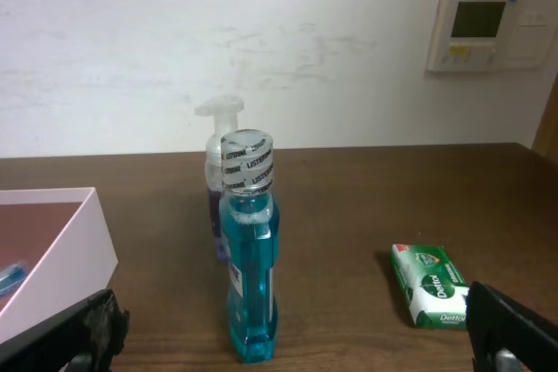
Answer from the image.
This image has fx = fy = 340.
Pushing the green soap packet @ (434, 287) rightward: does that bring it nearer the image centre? no
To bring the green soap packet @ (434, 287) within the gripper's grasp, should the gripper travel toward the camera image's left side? no
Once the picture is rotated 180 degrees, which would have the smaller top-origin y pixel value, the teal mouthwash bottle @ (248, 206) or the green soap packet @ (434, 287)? the green soap packet
